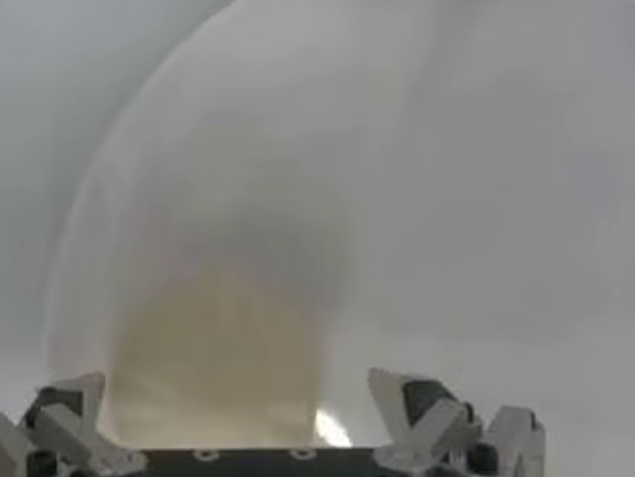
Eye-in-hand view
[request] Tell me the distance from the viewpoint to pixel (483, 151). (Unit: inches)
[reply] 10.5 inches.
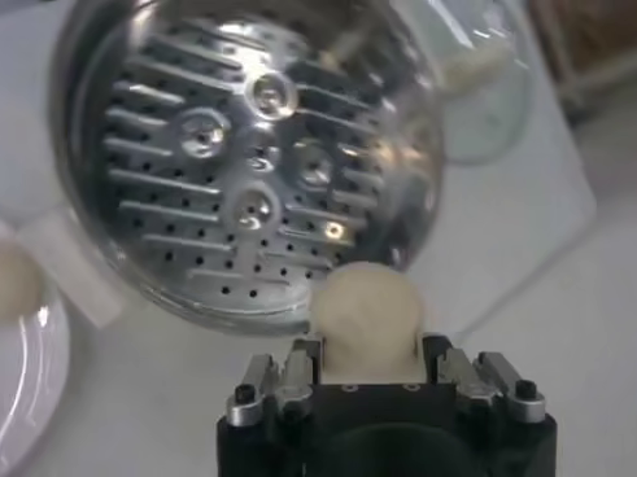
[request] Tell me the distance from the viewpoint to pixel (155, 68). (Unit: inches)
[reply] 14.5 inches.
